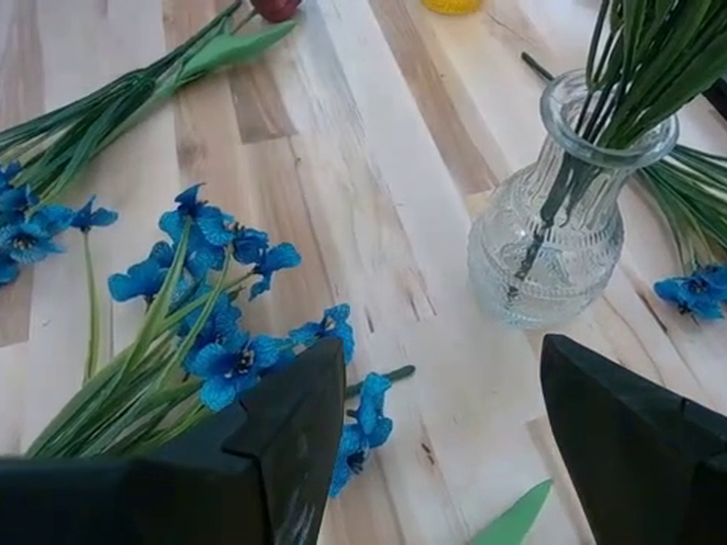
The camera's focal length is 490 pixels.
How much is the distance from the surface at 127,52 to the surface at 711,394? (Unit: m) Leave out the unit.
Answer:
0.477
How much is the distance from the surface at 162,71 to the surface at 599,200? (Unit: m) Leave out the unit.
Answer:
0.337
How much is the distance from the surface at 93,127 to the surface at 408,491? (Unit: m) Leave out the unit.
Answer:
0.303
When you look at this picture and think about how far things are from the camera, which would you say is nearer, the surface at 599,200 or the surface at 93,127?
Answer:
surface at 599,200
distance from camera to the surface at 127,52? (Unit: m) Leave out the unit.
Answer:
0.408
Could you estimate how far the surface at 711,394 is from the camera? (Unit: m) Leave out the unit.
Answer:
0.252
